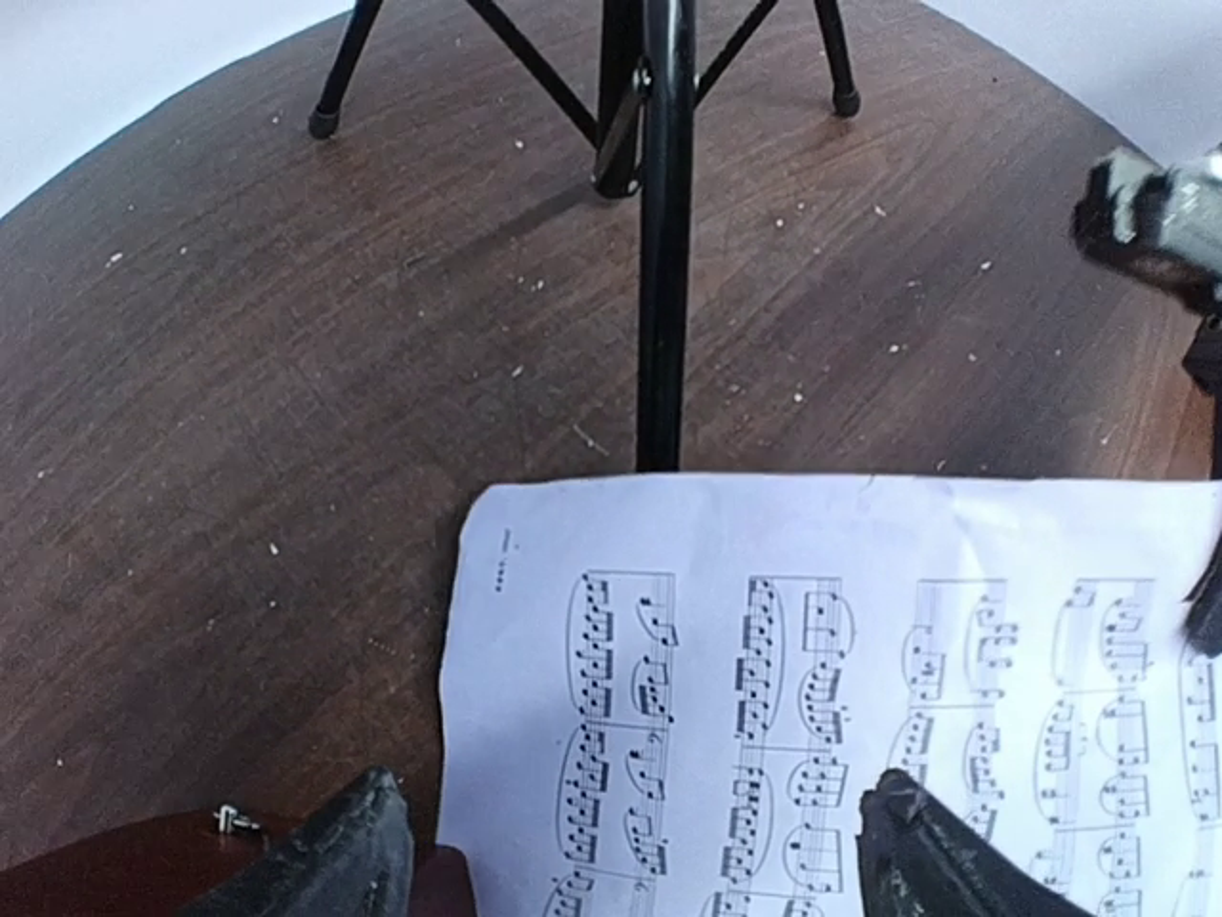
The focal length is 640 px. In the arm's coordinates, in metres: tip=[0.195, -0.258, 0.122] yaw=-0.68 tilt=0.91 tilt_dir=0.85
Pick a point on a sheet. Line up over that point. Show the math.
Sheet: at (694, 660)
Where the gripper would land: (615, 801)
Error right in the image ≈ 0.021 m
Error up in the image ≈ 0.040 m
Image right, in the arm's axes = (cos(yaw), sin(yaw)) = (cos(-0.68), sin(-0.68)) = (0.778, -0.629)
Image up, in the arm's axes = (-sin(yaw), cos(yaw)) = (0.629, 0.778)
Move = error right * image right + error up * image up = 0.021 * (0.778, -0.629) + 0.040 * (0.629, 0.778) = (0.041, 0.018) m
Target = tip + move = (0.195, -0.258) + (0.041, 0.018) = (0.236, -0.240) m
Length of the move = sqrt(0.041^2 + 0.018^2) = 0.045 m
Lined up already (within 0.02 m)? 0.045 >= 0.02, so no
